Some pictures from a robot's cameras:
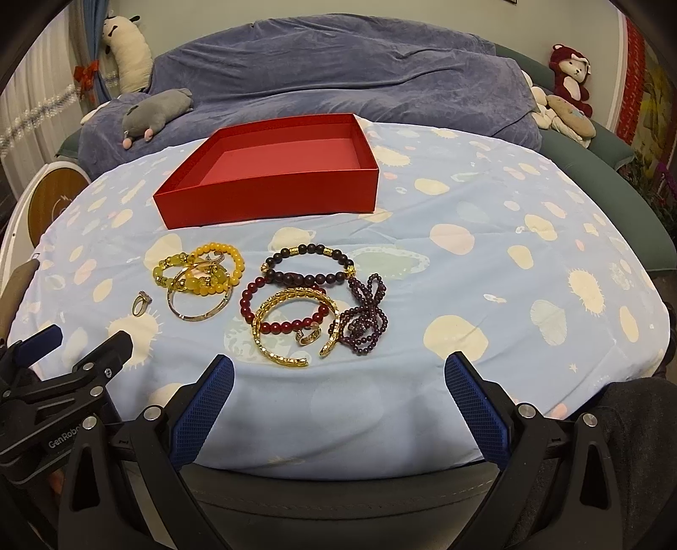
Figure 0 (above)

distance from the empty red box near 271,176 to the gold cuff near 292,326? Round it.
14 cm.

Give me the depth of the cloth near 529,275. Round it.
21 cm.

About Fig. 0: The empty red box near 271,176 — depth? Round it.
22 cm.

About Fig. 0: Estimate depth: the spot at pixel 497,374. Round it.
15 cm.

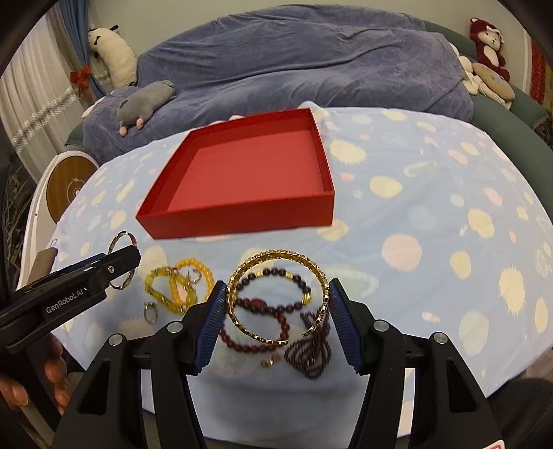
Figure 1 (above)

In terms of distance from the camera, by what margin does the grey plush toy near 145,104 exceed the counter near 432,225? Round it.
64 cm.

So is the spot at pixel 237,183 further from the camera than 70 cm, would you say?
Nope.

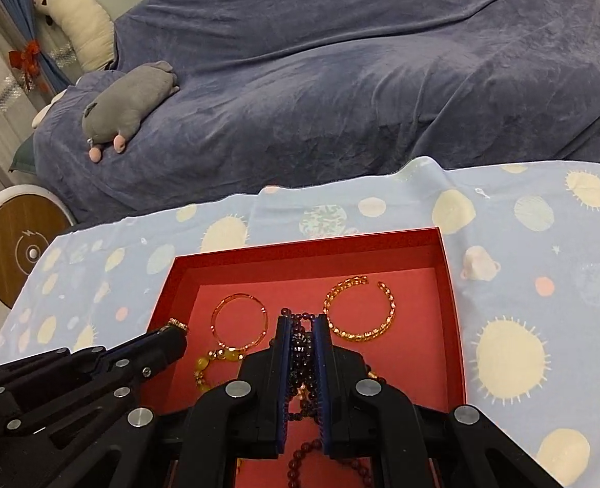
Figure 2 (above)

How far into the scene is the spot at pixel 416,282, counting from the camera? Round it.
25 cm.

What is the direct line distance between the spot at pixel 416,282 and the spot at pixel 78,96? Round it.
146 cm.

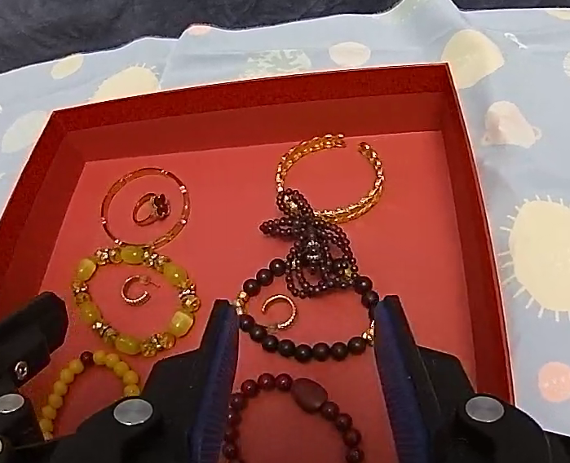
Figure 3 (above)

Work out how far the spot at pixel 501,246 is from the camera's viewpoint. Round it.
23 cm.

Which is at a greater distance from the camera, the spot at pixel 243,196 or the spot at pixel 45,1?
The spot at pixel 45,1.

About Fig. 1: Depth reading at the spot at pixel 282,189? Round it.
28 cm.

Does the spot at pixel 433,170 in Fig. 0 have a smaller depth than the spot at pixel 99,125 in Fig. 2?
Yep.

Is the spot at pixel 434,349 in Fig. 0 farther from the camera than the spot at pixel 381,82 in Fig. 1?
Nope.

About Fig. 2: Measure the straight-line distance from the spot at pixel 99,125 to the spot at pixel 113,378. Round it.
106 cm.

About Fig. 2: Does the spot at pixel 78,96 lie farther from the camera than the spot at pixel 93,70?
Nope.

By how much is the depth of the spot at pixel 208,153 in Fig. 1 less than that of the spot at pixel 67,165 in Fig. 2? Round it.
55 cm.

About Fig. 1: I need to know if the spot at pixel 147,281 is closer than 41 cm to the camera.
Yep.

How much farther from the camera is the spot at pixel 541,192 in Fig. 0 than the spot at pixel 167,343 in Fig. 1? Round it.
26 cm.

